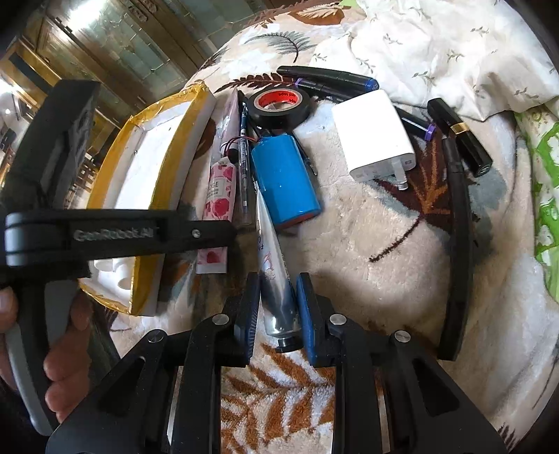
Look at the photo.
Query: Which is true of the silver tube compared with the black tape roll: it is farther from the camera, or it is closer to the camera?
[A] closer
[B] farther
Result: [A] closer
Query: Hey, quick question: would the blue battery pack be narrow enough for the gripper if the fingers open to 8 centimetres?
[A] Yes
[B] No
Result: [A] Yes
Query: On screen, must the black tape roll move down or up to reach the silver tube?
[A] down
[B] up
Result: [A] down
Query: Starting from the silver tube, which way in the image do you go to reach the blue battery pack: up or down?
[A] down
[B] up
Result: [B] up
